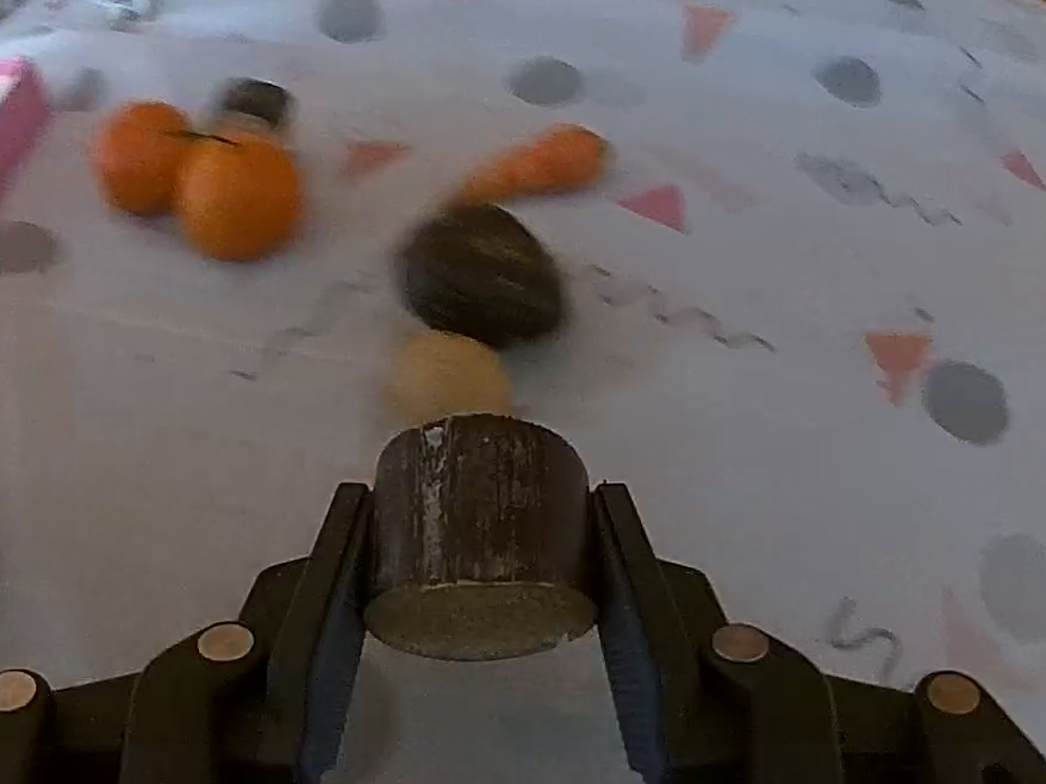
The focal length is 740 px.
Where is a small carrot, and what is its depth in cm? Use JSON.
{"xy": [565, 156], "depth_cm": 23.8}
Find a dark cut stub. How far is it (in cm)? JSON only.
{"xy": [479, 570], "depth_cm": 9.1}
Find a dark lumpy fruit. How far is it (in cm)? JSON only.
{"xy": [479, 274], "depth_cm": 18.2}
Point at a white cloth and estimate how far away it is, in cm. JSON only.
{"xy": [969, 333], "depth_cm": 19.6}
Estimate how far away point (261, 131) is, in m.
0.23
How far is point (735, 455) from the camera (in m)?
0.17
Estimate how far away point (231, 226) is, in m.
0.21
